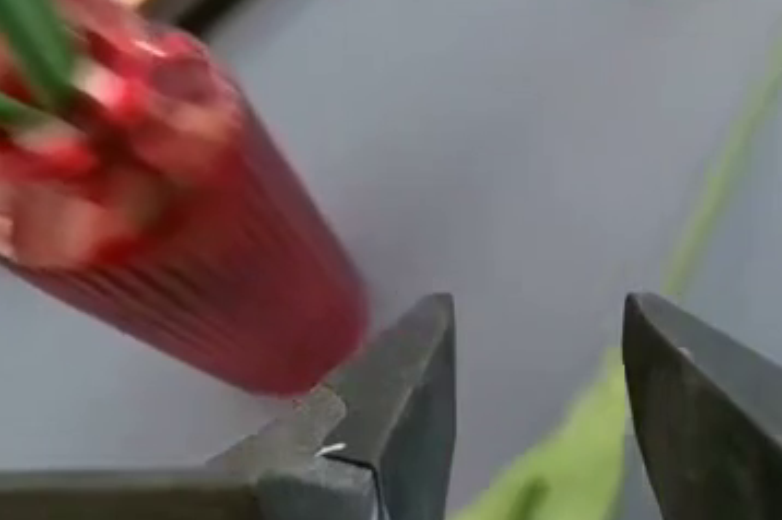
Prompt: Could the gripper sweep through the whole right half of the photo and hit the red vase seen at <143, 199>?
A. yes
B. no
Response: B. no

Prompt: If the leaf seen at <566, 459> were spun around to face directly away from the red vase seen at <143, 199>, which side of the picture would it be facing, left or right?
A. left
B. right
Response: B. right

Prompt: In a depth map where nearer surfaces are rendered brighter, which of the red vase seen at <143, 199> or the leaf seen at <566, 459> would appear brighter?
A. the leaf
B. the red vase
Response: B. the red vase

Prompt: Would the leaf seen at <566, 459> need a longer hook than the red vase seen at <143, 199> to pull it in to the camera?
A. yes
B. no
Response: A. yes

